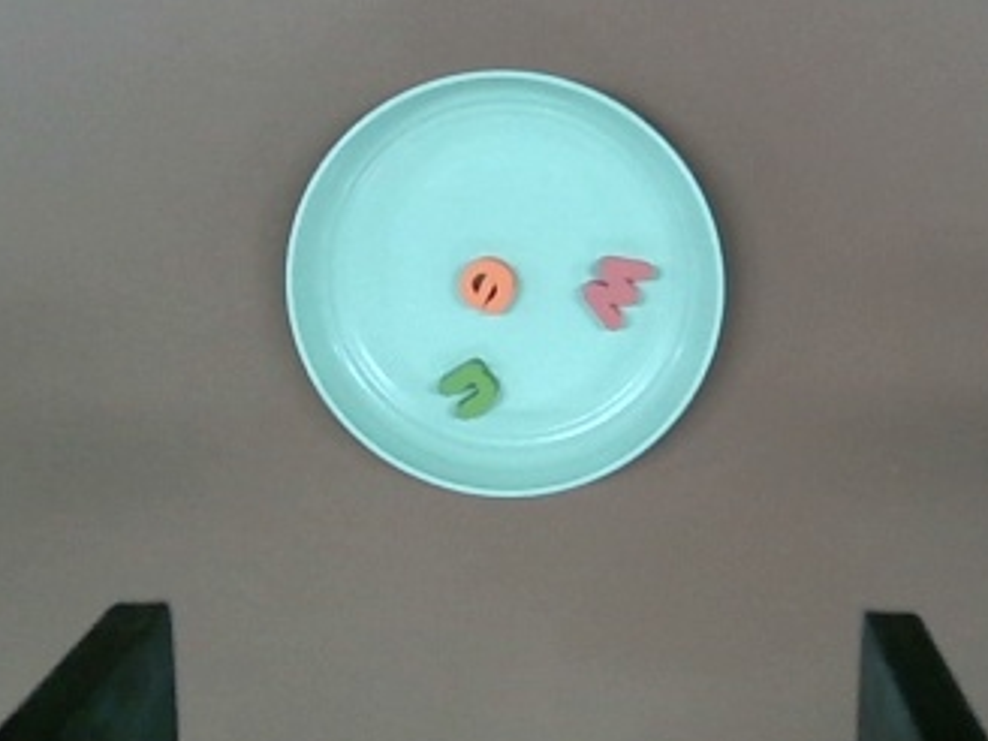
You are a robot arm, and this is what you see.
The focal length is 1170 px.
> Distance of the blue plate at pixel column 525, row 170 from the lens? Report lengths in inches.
Roughly 21.0 inches
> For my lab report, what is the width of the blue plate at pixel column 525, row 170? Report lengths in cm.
Roughly 19.8 centimeters
